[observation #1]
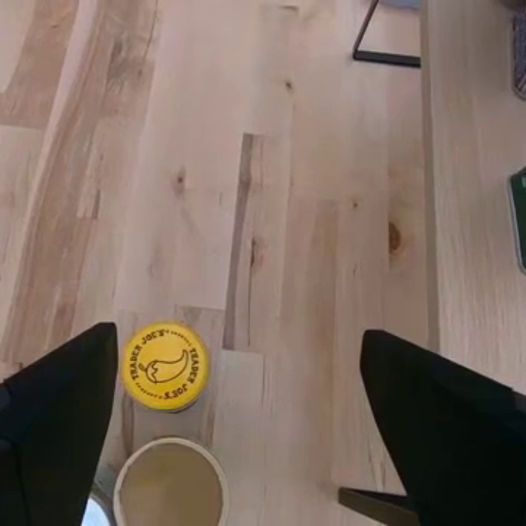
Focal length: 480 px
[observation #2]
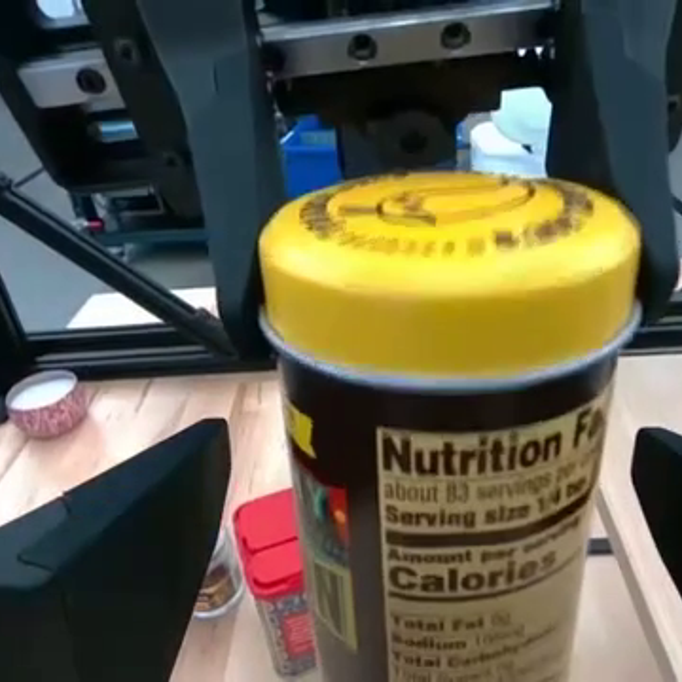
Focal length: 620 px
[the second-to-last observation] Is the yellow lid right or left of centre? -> left
